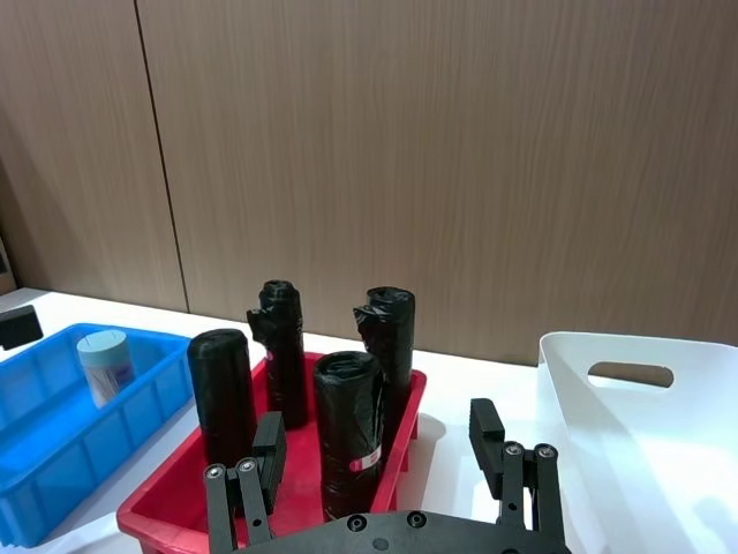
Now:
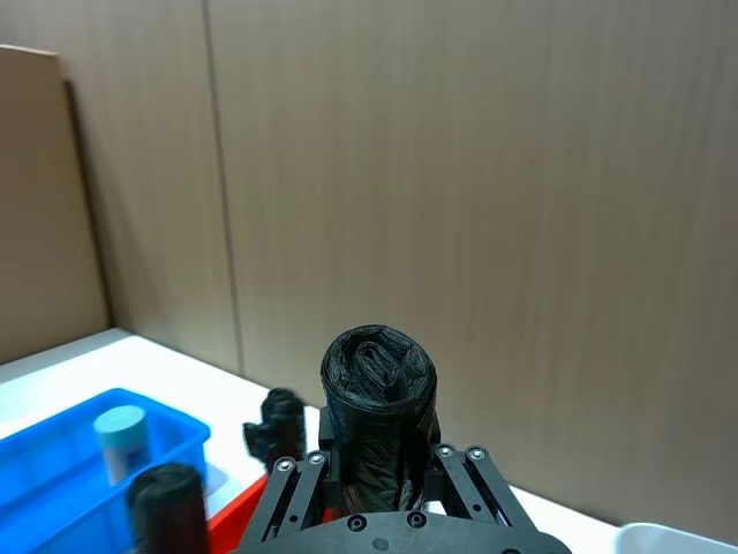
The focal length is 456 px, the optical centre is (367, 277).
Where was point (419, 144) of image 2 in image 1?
[360, 75]
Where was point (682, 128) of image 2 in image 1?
[561, 58]
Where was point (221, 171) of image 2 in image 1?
[156, 107]
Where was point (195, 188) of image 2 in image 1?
[124, 127]
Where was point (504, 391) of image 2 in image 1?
[440, 279]
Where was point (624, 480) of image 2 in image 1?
[530, 330]
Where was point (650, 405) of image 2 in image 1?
[546, 269]
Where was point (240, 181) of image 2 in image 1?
[178, 117]
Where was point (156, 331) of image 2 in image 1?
[79, 285]
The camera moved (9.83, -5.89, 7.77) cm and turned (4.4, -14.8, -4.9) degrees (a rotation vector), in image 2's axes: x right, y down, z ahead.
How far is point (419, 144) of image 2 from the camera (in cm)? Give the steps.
In image 1: (360, 75)
Lens distortion: small
Without the rotation = (360, 75) rotated by (-4.4, 14.8, 4.9) degrees = (494, 115)
Shift in x = 494 - 419 = 75 px
Pixels from centre = 494 - 367 = 127 px
Depth = (focal length * move right - pixels from centre * move ahead) / shift = (456 * 9.83 - 127 * 7.77) / 75 = (4482.48 - 986.79) / 75 = 3495.69 / 75 = 46.6 cm
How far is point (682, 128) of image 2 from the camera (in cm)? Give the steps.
In image 1: (561, 58)
Lens distortion: small
Without the rotation = (561, 58) rotated by (-4.4, 14.8, 4.9) degrees = (731, 92)
Shift in x = 731 - 682 = 49 px
Pixels from centre = 731 - 367 = 364 px
Depth = (focal length * move right - pixels from centre * move ahead) / shift = (456 * 9.83 - 364 * 7.77) / 49 = (4482.48 - 2828.28) / 49 = 1654.2 / 49 = 33.8 cm
